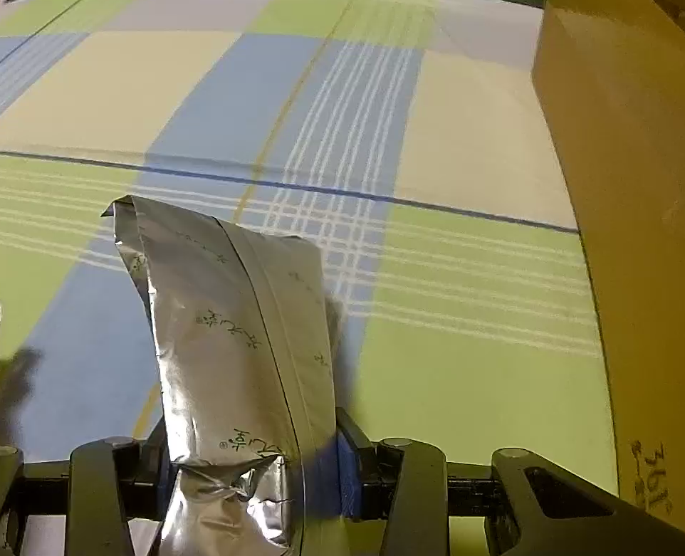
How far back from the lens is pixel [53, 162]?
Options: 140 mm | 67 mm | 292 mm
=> 292 mm
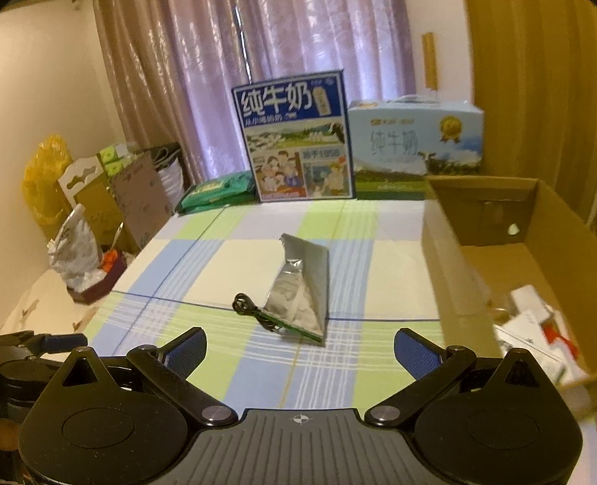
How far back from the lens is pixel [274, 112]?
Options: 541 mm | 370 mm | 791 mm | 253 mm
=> 541 mm
